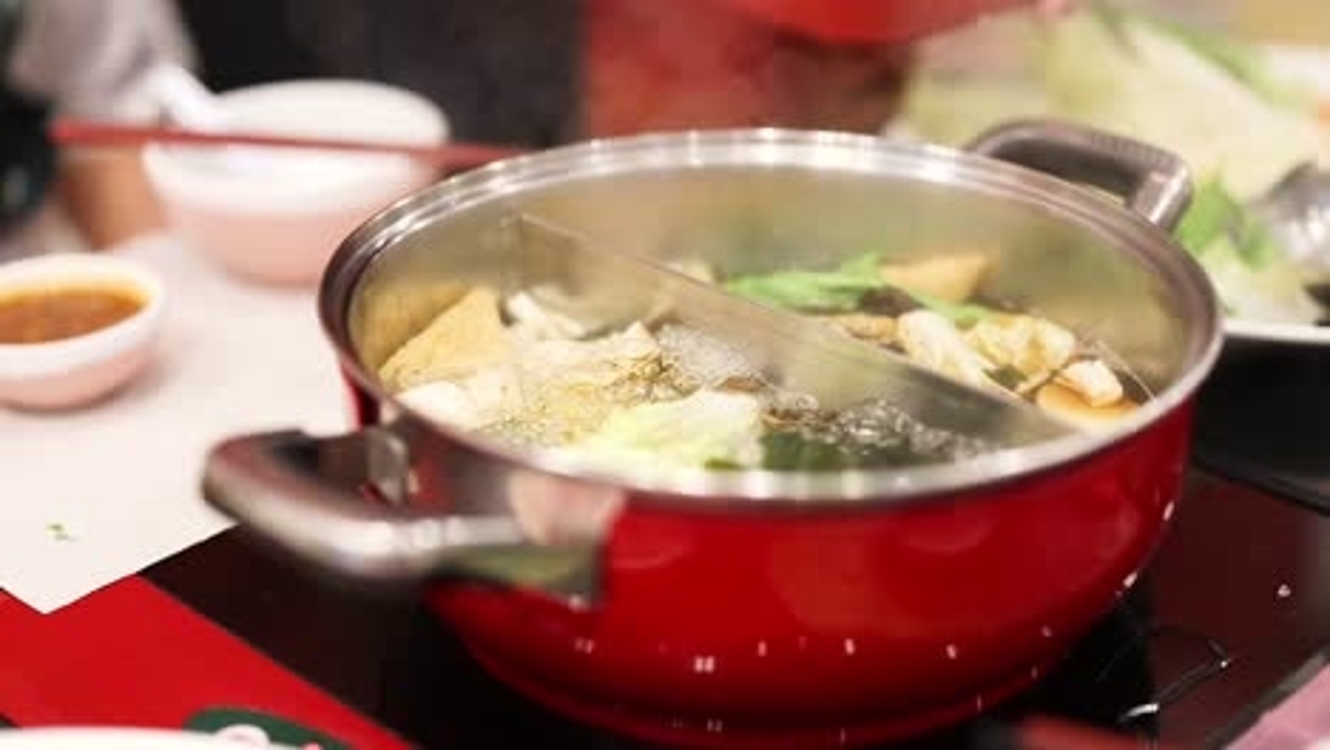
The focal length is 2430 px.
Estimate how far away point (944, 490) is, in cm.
62.0
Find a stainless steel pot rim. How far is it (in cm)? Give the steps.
Position in the image: (788, 154)
Endpoints: (328, 274), (1214, 333)
Size in pixels = sqrt((1214 - 328)^2 + (333 - 274)^2) = 888 px
Physical size ≈ 28.1 cm
Depth = focal length * physical size / size in pixels = 2430 * 28.1 / 888 = 76.9 cm
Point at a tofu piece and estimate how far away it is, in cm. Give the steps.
Position in the image: (450, 345)
Endpoints: (385, 384), (498, 316)
Size in pixels = sqrt((498 - 385)^2 + (384 - 316)^2) = 132 px
Physical size ≈ 4.3 cm
Depth = focal length * physical size / size in pixels = 2430 * 4.3 / 132 = 79.2 cm
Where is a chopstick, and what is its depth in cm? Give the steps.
Position in the image: (242, 137)
Endpoints: (49, 132), (515, 154)
Size in pixels = sqrt((515 - 49)^2 + (154 - 132)^2) = 467 px
Physical size ≈ 18.2 cm
Depth = focal length * physical size / size in pixels = 2430 * 18.2 / 467 = 94.7 cm
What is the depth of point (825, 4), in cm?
96.5
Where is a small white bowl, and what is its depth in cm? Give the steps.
Position in the image: (291, 180)
Endpoints: (171, 223), (441, 115)
Size in pixels = sqrt((441 - 171)^2 + (223 - 115)^2) = 291 px
Physical size ≈ 11.4 cm
Depth = focal length * physical size / size in pixels = 2430 * 11.4 / 291 = 95.2 cm
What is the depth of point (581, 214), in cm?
81.8
